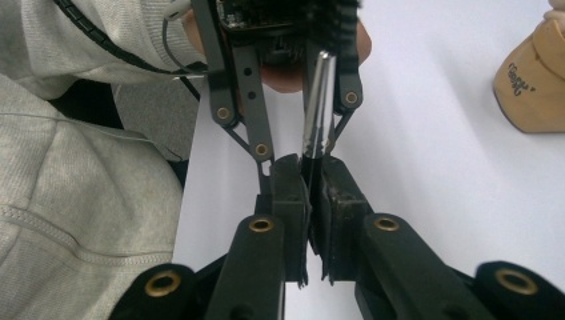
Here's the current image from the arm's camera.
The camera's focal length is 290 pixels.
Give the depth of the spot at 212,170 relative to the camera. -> It's roughly 0.258m from the lens.
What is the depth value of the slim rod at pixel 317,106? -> That's 0.082m.
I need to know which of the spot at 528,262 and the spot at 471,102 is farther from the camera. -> Probably the spot at 471,102.
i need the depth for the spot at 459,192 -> About 0.228m.
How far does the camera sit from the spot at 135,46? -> Estimated at 0.230m.
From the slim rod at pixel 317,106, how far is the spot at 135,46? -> Approximately 0.210m.
